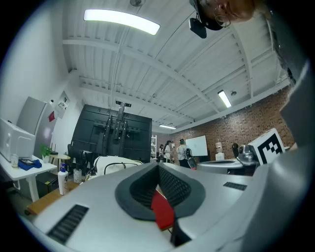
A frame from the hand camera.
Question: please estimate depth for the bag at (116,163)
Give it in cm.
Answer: Around 38.9 centimetres.

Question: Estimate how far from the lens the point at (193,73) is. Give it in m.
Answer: Around 1.720 metres.

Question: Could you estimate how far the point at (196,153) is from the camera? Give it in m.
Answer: The depth is 3.261 metres.

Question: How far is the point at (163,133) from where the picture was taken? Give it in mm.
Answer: Depth: 5469 millimetres.

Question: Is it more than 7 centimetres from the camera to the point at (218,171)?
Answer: Yes

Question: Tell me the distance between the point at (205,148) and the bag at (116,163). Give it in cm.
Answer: Estimated: 361.4 centimetres.

